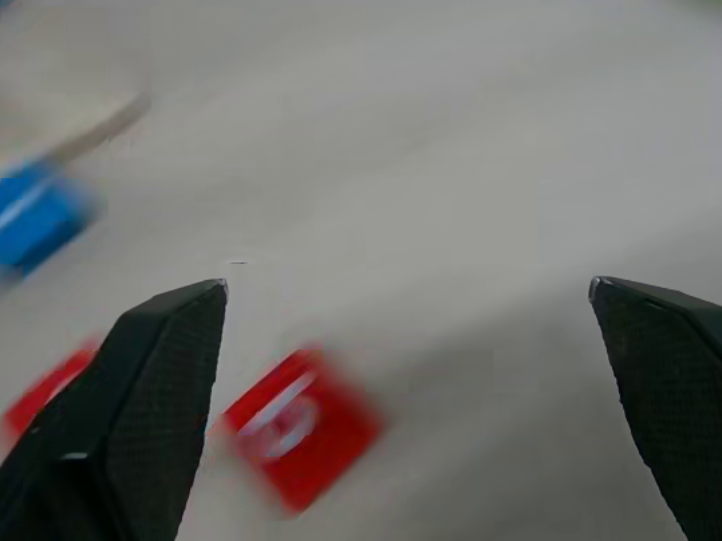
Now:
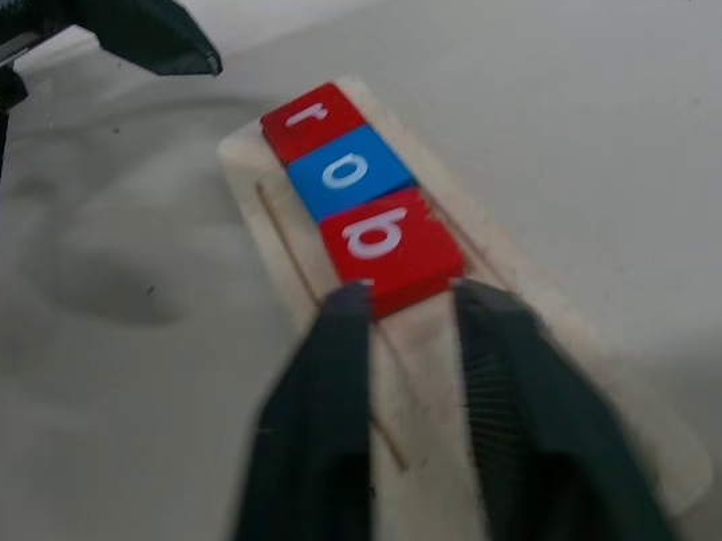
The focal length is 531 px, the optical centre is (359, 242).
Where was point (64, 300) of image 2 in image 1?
out of view
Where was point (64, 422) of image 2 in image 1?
out of view
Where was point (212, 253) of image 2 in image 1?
out of view
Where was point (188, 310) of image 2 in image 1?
out of view
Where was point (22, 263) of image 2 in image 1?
out of view
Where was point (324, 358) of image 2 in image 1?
on the gripper
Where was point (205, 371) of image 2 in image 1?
out of view
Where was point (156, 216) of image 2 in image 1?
out of view
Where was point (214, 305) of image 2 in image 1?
out of view
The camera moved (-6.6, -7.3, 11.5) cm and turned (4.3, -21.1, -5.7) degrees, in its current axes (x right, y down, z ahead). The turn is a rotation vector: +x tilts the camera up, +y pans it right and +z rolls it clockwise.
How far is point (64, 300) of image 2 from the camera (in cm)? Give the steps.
Match in image 1: out of view, so can't triangulate
Depth ≈ 16.9 cm
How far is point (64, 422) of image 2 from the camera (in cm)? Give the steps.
Match in image 1: out of view, so can't triangulate
Depth ≈ 14.0 cm
